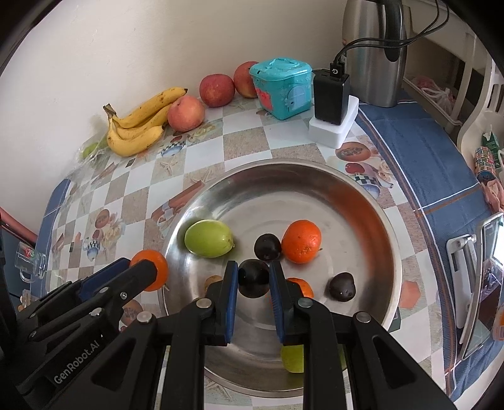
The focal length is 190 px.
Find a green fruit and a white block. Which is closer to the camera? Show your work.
Green fruit: at (209, 238), depth ≈ 18.1 cm
White block: at (324, 133), depth ≈ 22.3 cm
Comparison: 18.1 < 22.3
Closer: green fruit
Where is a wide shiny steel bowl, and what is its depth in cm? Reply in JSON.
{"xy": [258, 198], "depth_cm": 22.0}
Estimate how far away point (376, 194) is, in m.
0.190
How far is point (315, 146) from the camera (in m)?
0.242
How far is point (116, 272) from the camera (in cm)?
12.8
